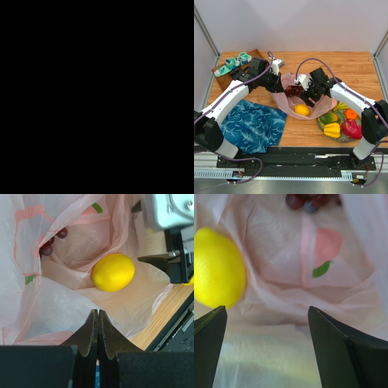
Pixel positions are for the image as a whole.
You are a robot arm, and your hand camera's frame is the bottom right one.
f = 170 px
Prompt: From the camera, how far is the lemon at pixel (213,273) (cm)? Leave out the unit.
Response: 15.2

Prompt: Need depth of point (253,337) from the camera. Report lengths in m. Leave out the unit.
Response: 0.237

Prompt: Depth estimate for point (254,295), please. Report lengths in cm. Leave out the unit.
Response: 22.8

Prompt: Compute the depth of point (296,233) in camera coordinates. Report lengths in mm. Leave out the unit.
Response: 211

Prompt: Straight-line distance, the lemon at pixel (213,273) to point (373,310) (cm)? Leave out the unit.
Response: 22.8

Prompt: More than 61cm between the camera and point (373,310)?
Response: no

